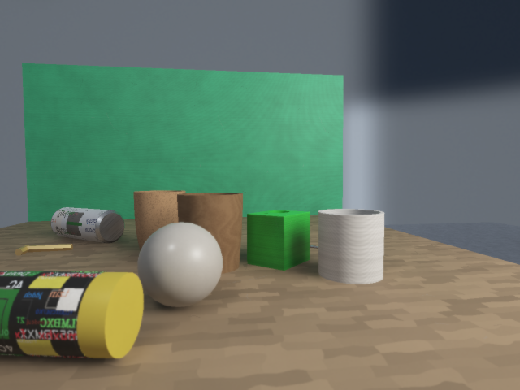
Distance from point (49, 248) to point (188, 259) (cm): 34.2 centimetres
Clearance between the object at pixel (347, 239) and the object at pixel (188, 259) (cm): 11.2 centimetres
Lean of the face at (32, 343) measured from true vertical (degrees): 19 degrees
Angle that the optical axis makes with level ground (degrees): 3 degrees
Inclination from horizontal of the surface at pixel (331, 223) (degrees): 90 degrees
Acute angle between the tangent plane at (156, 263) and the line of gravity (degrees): 14 degrees
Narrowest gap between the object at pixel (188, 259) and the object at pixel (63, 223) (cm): 27.1 centimetres
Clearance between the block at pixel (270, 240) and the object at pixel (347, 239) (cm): 3.1 centimetres
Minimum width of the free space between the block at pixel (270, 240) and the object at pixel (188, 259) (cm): 9.8 centimetres
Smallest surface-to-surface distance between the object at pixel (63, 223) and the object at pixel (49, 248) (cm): 3.5 centimetres
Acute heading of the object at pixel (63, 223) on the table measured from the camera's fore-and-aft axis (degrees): 60 degrees
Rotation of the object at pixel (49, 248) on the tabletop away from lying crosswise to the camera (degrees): 13 degrees
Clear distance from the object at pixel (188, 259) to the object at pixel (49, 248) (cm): 26.4 centimetres
